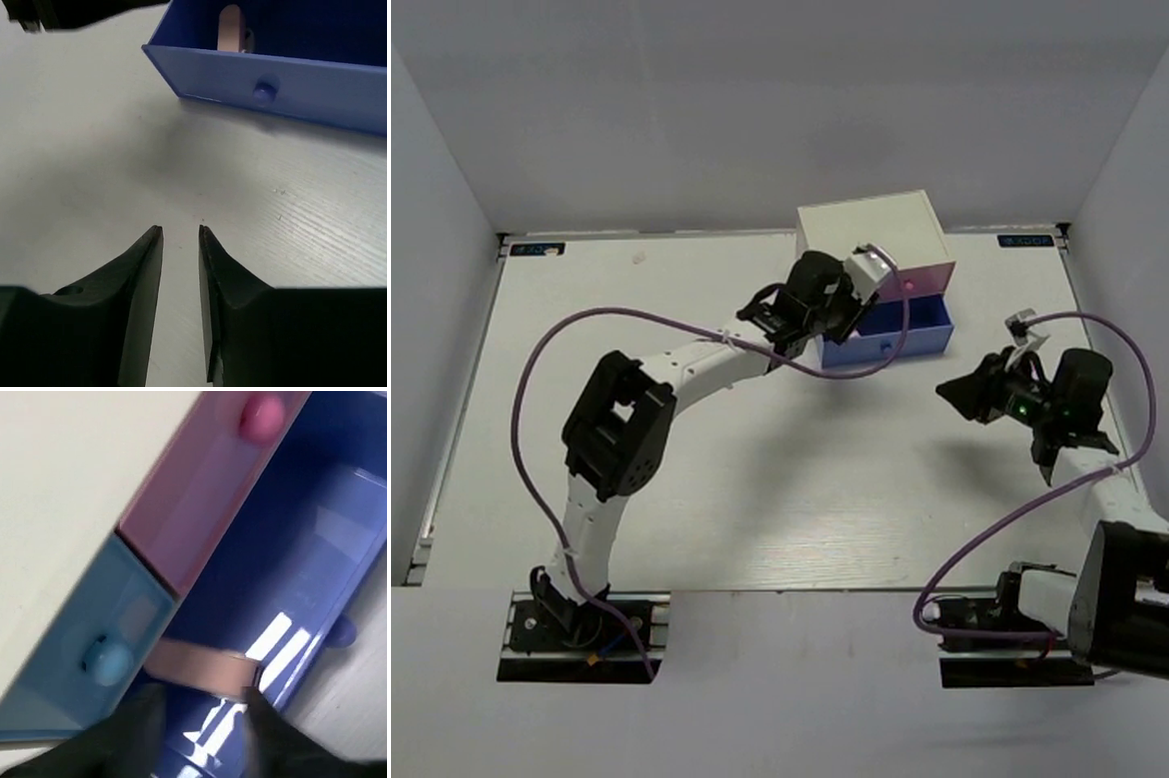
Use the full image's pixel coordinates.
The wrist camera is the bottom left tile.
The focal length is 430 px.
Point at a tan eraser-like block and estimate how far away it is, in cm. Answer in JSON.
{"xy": [200, 667], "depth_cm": 23.5}
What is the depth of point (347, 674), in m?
0.26
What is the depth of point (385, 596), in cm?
26.6
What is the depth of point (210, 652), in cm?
23.7
